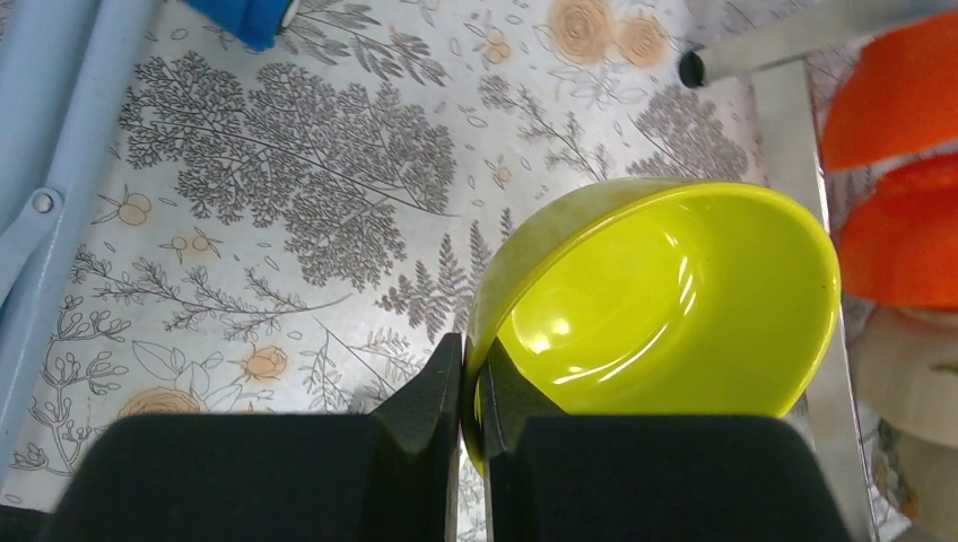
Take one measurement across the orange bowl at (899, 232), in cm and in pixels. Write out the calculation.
True size ≈ 7.1 cm
Opposite edges: (898, 169), (898, 305)
Apparent size = 305 - 169 = 136 px
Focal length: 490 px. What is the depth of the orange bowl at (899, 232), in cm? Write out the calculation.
Depth = focal length * true size / apparent size = 490 * 7.1 / 136 = 25.6 cm
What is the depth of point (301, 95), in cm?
23.3
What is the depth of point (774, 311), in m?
0.15
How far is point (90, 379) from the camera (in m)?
0.23
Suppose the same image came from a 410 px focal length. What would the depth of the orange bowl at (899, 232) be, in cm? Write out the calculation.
Depth = focal length * true size / apparent size = 410 * 7.1 / 136 = 21.4 cm
